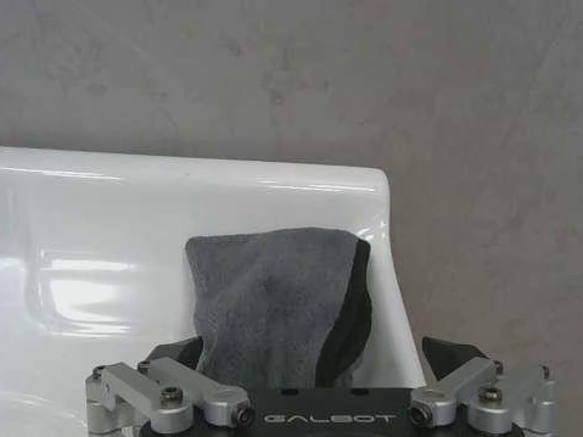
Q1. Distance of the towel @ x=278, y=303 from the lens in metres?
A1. 0.217 m

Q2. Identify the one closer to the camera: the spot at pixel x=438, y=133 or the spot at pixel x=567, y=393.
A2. The spot at pixel x=438, y=133

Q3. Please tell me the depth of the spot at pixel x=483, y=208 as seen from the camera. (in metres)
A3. 0.358 m

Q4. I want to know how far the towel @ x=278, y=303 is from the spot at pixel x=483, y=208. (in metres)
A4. 0.212 m

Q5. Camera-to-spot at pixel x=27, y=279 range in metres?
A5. 0.286 m

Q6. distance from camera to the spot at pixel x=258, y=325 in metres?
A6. 0.210 m

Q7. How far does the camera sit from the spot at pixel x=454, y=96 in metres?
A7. 0.292 m

